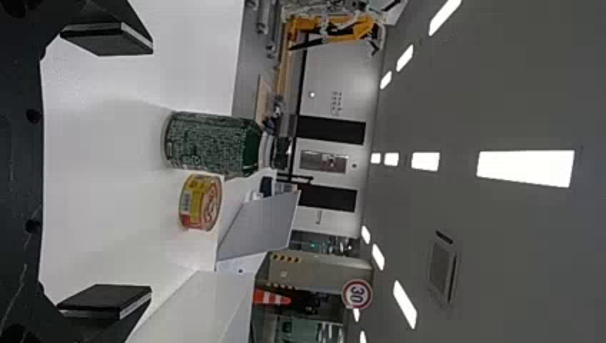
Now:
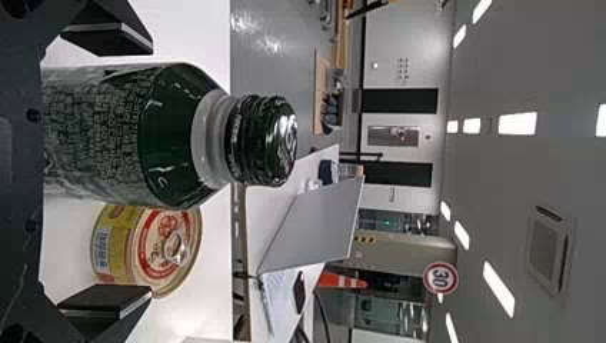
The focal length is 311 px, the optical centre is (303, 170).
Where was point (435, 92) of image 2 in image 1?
[362, 125]
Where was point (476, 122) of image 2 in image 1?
[395, 156]
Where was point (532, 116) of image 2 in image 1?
[436, 155]
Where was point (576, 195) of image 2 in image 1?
[463, 222]
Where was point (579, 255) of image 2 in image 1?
[463, 271]
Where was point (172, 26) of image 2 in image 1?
[213, 89]
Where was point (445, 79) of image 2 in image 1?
[372, 115]
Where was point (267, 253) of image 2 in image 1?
[221, 244]
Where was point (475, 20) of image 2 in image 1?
[399, 69]
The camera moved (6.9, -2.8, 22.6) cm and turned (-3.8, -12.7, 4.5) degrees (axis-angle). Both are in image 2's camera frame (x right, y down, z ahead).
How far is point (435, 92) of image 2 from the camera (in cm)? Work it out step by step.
Match in image 1: (362, 125)
Lens distortion: small
With the camera's turn undone = (362, 125) rotated by (3.8, 12.7, -4.5) degrees = (434, 92)
Disparity in x = 434 - 435 = -1 px, too small to triangulate
Depth ≈ 987.4 cm
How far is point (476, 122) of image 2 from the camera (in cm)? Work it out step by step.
Match in image 1: (395, 156)
Lens distortion: small
With the camera's turn undone = (395, 156) rotated by (3.8, 12.7, -4.5) degrees = (475, 122)
Disparity in x = 475 - 476 = -1 px, too small to triangulate
Depth ≈ 641.4 cm
